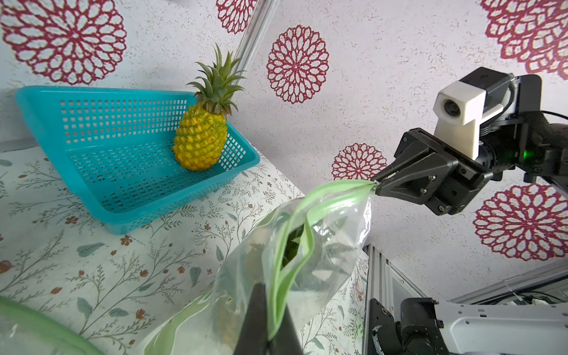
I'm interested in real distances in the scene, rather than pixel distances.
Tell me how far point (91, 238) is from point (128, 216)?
4.37 inches

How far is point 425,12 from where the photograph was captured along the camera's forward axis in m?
0.50

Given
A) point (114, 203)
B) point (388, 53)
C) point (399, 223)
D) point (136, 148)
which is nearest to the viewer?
point (114, 203)

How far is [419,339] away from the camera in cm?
38.5

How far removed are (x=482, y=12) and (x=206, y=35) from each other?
2.049ft

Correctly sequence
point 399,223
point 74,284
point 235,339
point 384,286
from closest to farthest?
point 235,339
point 74,284
point 384,286
point 399,223

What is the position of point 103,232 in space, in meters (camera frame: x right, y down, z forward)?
(-0.286, 0.082, 0.305)

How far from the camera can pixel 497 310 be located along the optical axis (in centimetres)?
36.1

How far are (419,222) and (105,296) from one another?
76.7 centimetres

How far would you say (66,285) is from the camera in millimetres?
247

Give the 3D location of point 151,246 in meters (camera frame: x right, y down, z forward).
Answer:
(-0.224, 0.109, 0.331)

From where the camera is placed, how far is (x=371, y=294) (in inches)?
22.45

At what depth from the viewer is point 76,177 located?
0.805 ft

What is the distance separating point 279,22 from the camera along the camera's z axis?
640mm

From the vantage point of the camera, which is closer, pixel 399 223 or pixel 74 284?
pixel 74 284

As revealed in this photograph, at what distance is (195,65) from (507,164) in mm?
648

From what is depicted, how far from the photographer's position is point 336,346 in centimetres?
41.3

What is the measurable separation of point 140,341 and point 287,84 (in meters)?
0.69

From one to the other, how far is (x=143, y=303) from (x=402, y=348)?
478mm

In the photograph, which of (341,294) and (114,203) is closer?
(114,203)

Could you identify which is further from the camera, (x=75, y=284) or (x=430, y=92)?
(x=430, y=92)

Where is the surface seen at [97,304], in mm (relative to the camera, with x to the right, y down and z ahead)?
(-245, 157, 253)

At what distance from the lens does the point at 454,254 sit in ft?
2.11
